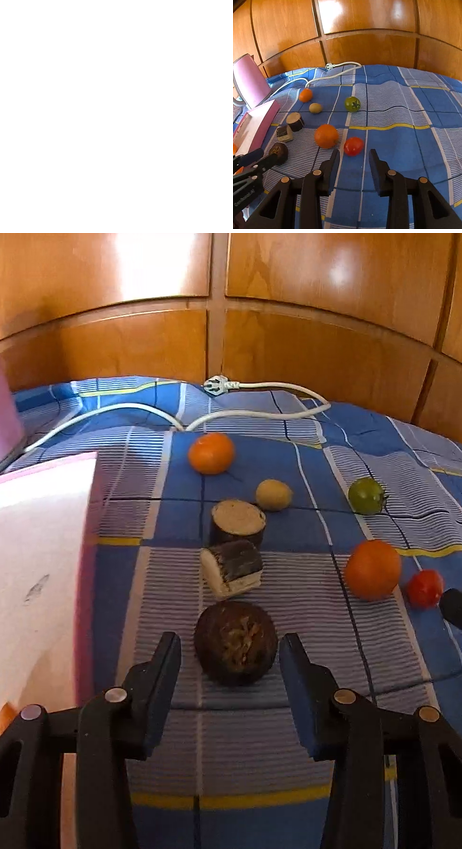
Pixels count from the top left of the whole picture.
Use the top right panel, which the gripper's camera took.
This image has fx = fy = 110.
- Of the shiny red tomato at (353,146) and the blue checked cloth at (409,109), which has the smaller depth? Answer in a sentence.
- Comparing the shiny red tomato at (353,146) and the blue checked cloth at (409,109), the smaller distance from the camera belongs to the shiny red tomato.
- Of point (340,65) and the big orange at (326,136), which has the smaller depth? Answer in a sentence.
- Comparing point (340,65) and the big orange at (326,136), the smaller distance from the camera belongs to the big orange at (326,136).
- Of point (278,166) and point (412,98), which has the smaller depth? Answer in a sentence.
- Comparing point (278,166) and point (412,98), the smaller distance from the camera belongs to point (278,166).
